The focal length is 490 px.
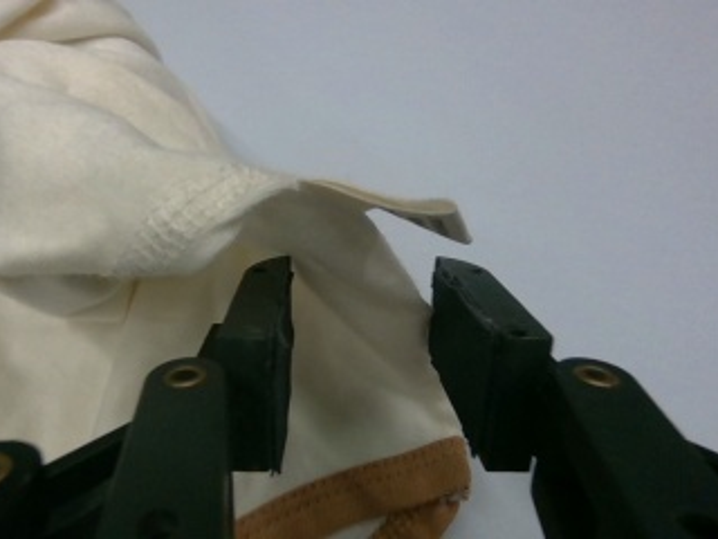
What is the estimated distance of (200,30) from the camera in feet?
0.636

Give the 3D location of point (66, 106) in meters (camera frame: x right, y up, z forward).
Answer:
(-0.055, 0.031, 0.087)

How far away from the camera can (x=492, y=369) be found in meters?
0.072

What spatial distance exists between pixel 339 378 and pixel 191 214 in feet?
0.147

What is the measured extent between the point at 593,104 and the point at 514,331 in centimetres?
17.1

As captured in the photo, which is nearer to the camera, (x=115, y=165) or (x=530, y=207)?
(x=115, y=165)

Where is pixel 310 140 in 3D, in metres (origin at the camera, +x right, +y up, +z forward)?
(-0.017, 0.046, 0.173)

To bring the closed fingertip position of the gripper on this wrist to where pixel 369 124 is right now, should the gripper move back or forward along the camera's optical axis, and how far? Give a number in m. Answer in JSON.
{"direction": "forward", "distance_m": 0.068}

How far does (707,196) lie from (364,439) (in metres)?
0.169

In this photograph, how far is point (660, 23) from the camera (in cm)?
24.6

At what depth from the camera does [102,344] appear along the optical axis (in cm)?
10.3

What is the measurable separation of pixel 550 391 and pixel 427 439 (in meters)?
0.038

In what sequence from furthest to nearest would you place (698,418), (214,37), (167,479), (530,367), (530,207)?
(214,37) → (530,207) → (698,418) → (530,367) → (167,479)

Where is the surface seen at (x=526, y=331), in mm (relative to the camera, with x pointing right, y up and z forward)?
(24, -9, 73)

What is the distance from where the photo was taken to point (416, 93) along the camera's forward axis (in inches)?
7.64

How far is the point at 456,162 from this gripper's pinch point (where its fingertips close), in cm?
8.6

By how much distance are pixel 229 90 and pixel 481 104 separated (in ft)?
0.321

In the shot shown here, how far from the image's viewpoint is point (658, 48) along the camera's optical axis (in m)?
0.236

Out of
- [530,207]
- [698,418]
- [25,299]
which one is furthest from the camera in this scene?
[530,207]

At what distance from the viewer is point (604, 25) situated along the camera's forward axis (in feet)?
0.783

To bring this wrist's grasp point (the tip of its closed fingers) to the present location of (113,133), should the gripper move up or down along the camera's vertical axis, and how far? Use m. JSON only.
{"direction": "up", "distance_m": 0.032}

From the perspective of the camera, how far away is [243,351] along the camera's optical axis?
2.73 inches

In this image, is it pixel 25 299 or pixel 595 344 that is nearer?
pixel 25 299

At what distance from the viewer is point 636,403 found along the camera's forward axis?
64 mm

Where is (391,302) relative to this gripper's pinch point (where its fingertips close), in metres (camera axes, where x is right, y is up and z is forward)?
(0.006, 0.000, -0.013)

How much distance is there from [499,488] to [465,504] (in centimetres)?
1.1

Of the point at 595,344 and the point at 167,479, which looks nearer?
the point at 167,479
